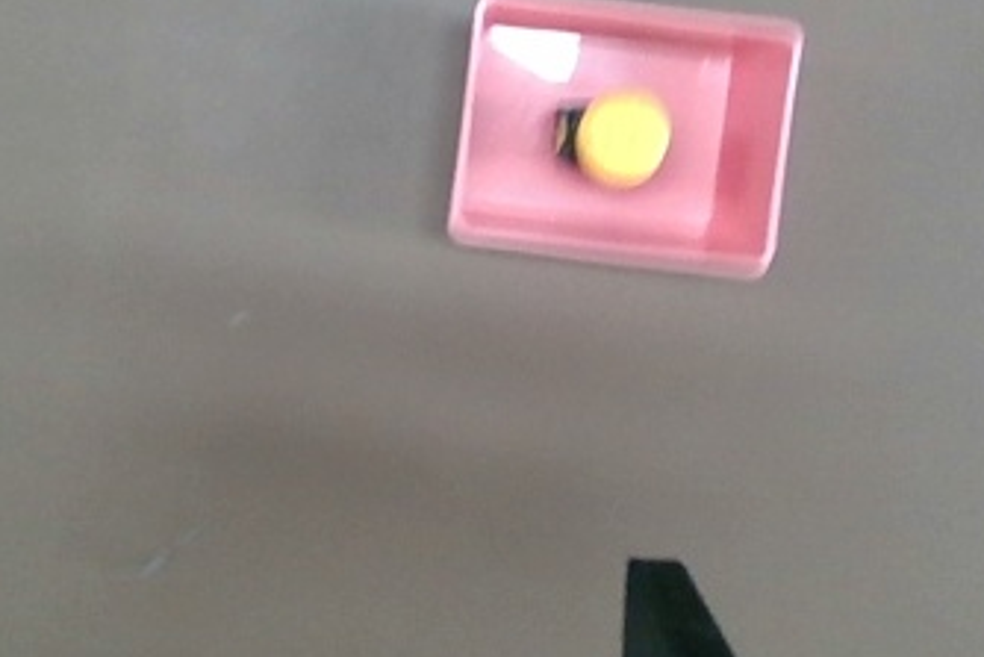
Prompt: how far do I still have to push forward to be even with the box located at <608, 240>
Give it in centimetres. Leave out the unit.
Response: 37.0

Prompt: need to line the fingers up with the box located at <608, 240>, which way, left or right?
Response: right

